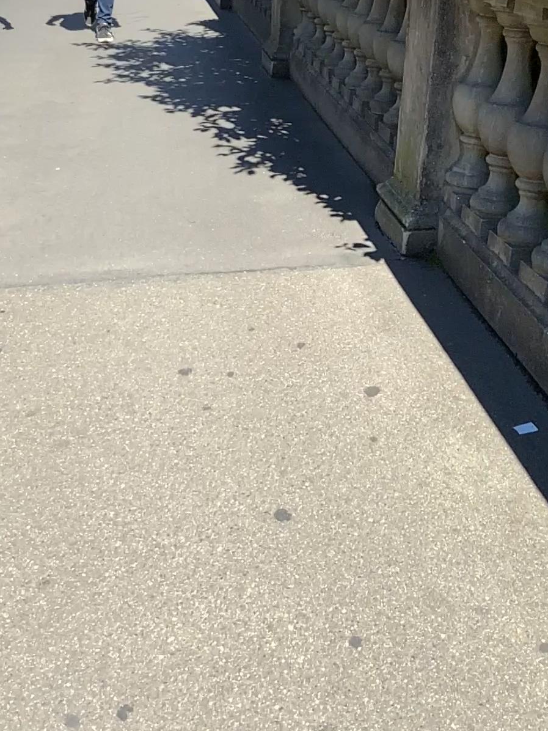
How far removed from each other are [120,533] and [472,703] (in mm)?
788

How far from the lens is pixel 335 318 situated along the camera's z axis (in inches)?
116

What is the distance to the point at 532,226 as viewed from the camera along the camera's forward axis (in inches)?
108

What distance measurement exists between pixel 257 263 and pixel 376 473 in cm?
128

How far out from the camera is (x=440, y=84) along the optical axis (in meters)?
3.22

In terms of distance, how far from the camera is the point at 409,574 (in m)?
1.91

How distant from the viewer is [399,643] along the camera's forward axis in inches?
68.6

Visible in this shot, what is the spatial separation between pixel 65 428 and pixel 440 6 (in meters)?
1.89

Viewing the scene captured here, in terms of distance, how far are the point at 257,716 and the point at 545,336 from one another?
1.31 metres

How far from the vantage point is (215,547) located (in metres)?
1.99

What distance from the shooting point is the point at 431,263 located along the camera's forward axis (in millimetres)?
3282

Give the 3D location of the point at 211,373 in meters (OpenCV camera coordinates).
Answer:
(-0.17, 0.02, 2.65)

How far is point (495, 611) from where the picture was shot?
5.95 feet

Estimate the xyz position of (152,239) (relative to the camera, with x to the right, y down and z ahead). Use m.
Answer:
(-0.44, -0.45, 3.53)

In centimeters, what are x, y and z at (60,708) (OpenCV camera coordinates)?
(-35, 55, 162)

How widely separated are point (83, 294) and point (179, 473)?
1077 mm

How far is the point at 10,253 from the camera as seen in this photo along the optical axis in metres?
3.45
